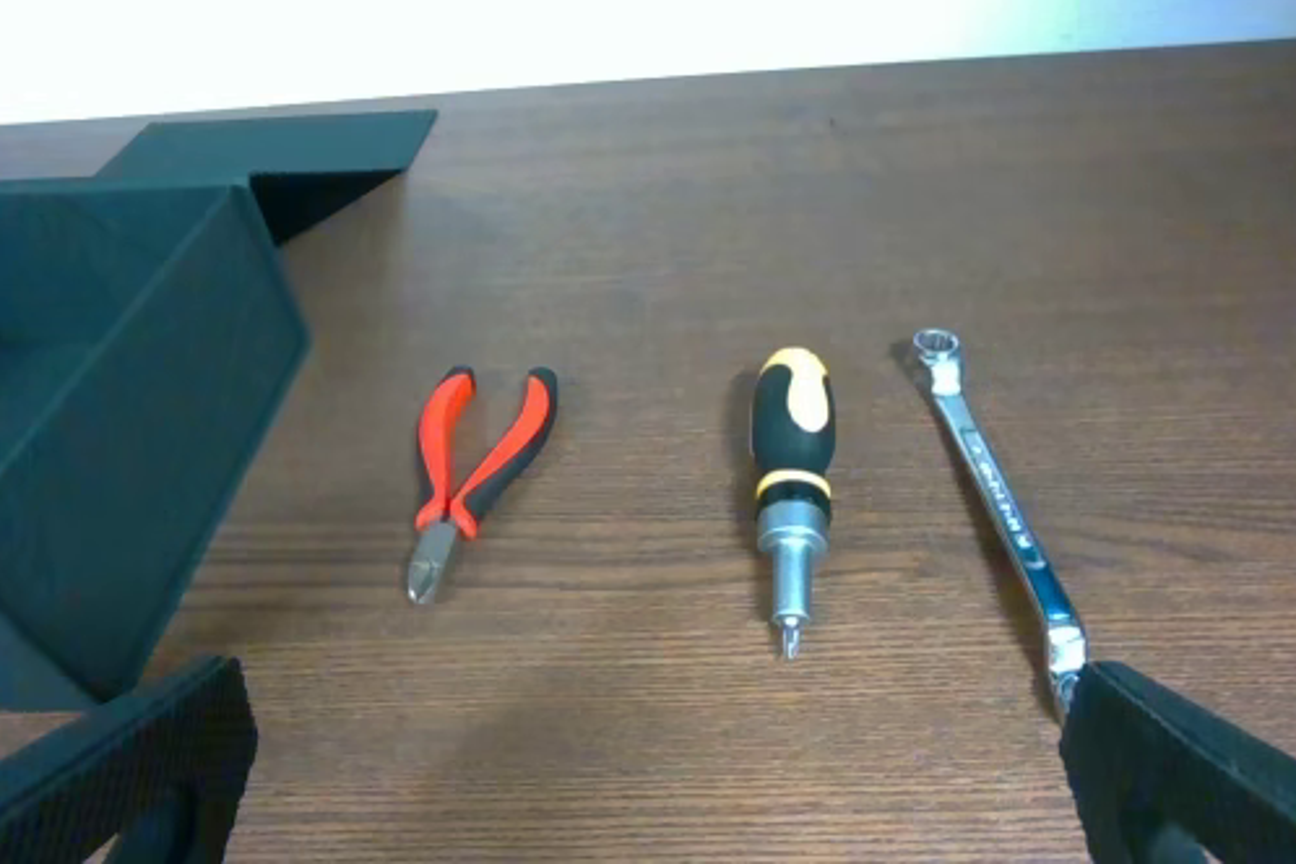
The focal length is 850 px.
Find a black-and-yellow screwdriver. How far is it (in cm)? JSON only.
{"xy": [795, 412], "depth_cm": 29.1}
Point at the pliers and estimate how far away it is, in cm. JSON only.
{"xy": [451, 511], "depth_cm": 29.0}
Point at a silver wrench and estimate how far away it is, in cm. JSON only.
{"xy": [938, 347], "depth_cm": 34.8}
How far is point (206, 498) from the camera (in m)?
0.303
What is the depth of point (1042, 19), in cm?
56.7
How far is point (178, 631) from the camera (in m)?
0.274
